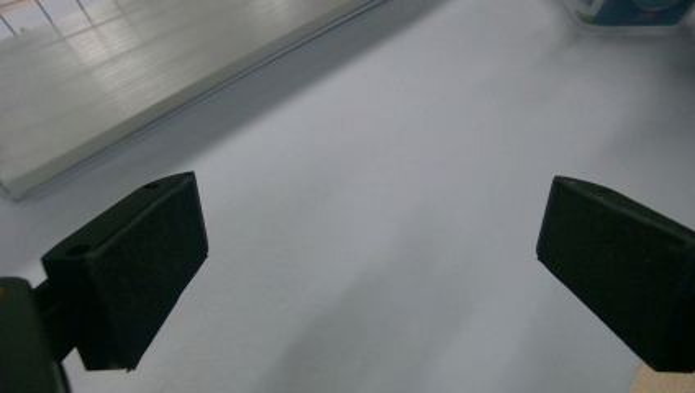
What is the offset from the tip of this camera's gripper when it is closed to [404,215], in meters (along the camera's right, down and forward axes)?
(0.019, 0.008, 0.074)

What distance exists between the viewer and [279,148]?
21.5cm

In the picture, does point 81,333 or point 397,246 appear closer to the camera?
point 81,333

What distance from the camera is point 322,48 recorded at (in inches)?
10.82

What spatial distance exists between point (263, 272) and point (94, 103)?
0.516 feet

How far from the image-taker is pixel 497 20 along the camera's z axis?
0.976 ft

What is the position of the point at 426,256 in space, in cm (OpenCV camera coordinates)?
(3.8, 2.9, 17.1)

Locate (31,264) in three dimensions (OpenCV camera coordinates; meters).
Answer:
(-0.153, 0.033, 0.171)

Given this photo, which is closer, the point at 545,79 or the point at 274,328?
the point at 274,328

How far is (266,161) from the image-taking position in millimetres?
208

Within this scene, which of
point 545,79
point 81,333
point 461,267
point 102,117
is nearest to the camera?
point 81,333

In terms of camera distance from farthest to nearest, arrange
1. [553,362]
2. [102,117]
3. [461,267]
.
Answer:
[102,117] > [461,267] > [553,362]

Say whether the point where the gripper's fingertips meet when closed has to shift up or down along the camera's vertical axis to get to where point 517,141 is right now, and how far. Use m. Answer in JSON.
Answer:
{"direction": "up", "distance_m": 0.036}

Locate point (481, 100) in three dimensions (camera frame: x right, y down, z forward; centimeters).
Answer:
(8.9, -6.5, 23.8)

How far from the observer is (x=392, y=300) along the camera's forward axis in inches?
6.25

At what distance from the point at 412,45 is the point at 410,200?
15.0 centimetres

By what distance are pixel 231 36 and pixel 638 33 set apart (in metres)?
0.320

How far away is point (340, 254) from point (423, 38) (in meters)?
0.200

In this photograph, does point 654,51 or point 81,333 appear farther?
point 654,51

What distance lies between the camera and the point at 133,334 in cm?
6.6

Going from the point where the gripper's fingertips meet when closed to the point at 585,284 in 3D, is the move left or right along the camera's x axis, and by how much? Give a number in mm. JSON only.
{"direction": "right", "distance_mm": 43}

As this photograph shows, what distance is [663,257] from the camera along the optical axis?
63 mm

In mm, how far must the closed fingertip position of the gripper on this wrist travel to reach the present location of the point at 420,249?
71

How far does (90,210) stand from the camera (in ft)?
0.622

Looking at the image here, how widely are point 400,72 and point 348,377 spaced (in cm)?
20.2

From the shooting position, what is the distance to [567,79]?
9.88 inches

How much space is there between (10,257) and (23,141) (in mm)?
69
